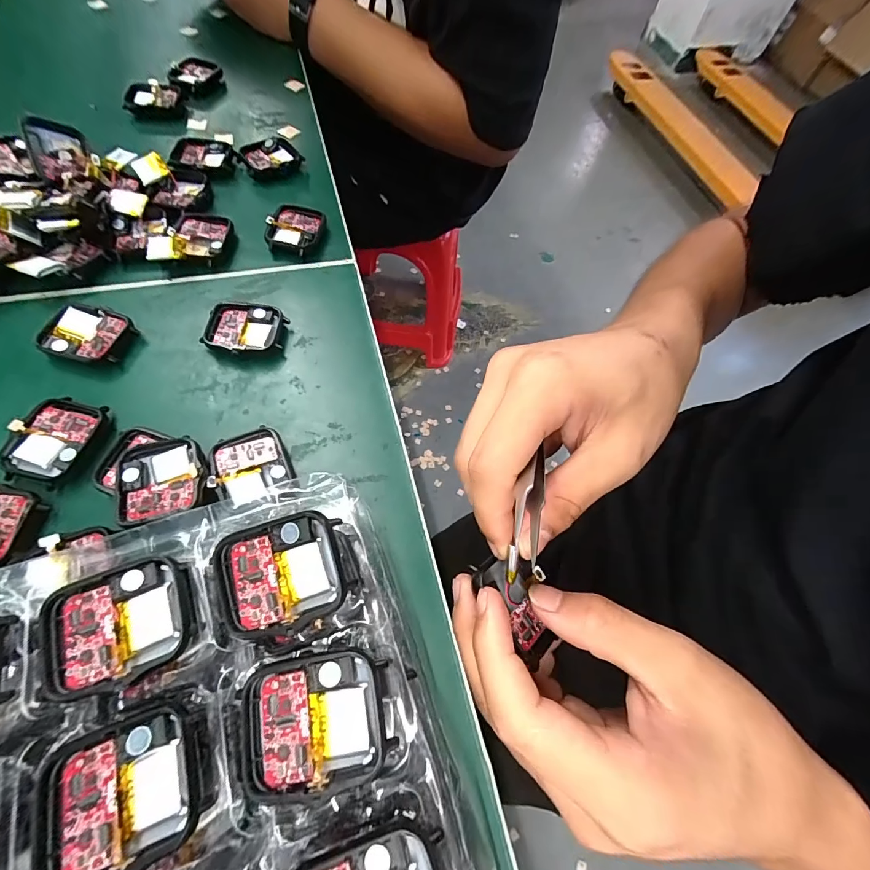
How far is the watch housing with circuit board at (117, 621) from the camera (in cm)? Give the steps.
Edge pixels: (44, 654), (192, 602)
Real size ≈ 5.4 cm
Apparent size = √((192 - 44)² + (654 - 602)²) = 157 px
Focal length ≈ 400 px
Depth = focal length · real size / apparent size = 400 · 5.4 / 157 = 13.8 cm
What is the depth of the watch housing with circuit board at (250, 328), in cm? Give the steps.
Edge pixels: (205, 327), (287, 330)
Real size ≈ 5.2 cm
Apparent size = √((287 - 205)² + (330 - 327)²) = 82 px
Depth = focal length · real size / apparent size = 400 · 5.2 / 82 = 25.4 cm
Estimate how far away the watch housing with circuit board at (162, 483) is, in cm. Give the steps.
Edge pixels: (117, 480), (205, 480)
Real size ≈ 4.5 cm
Apparent size = 205 - 117 = 88 px
Depth = focal length · real size / apparent size = 400 · 4.5 / 88 = 20.5 cm
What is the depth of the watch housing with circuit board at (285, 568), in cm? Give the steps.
Edge pixels: (221, 600), (351, 558)
Real size ≈ 4.9 cm
Apparent size = √((351 - 221)² + (600 - 558)²) = 137 px
Depth = focal length · real size / apparent size = 400 · 4.9 / 137 = 14.3 cm
